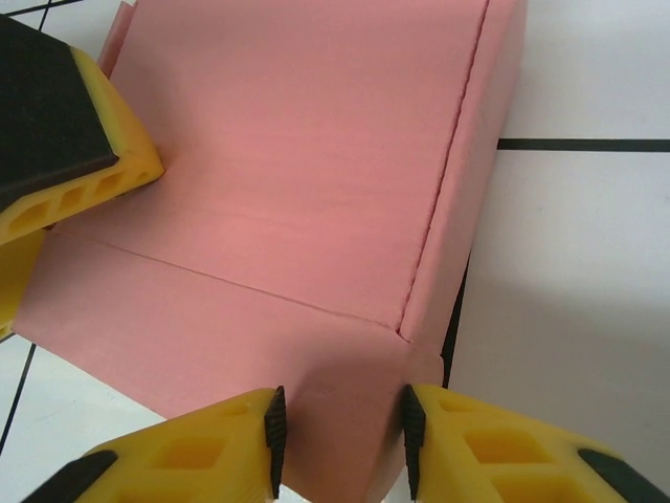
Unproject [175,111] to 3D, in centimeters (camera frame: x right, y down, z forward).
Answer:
(-5.5, -5.0, 14.2)

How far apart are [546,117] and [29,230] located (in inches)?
5.97

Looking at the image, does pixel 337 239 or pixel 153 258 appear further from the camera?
pixel 153 258

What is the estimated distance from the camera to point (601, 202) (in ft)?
0.390

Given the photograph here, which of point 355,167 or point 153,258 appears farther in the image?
point 153,258

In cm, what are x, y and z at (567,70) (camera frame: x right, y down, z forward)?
(7.5, -5.9, 13.1)

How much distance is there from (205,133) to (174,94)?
2.5cm

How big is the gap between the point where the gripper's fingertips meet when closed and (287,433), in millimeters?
14

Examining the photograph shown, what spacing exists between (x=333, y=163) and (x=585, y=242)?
76mm

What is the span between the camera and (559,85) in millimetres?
131

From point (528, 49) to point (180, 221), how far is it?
12.8 cm

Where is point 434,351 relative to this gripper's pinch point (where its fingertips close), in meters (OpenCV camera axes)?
(0.025, -0.009, 0.017)

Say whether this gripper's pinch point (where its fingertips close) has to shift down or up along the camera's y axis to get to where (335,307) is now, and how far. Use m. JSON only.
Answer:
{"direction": "up", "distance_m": 0.022}

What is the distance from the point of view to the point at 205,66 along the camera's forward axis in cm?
14.0

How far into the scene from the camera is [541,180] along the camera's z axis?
0.416 ft

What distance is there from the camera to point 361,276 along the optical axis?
97 mm

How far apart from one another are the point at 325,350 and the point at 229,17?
0.117m

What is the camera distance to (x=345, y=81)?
0.112 m

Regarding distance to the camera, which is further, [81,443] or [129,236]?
[81,443]

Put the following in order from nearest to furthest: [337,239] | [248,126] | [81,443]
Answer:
[337,239], [248,126], [81,443]

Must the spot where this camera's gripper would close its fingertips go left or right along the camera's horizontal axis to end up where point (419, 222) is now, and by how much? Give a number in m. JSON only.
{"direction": "right", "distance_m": 0.017}

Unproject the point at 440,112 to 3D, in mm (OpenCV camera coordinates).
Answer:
(25, -34, 98)

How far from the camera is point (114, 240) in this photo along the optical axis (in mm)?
141

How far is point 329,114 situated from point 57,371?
18.2 centimetres

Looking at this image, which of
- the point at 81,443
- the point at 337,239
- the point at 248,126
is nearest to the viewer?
the point at 337,239

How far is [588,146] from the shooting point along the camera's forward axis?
12.4cm

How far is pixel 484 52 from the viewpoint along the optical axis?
9.7 centimetres
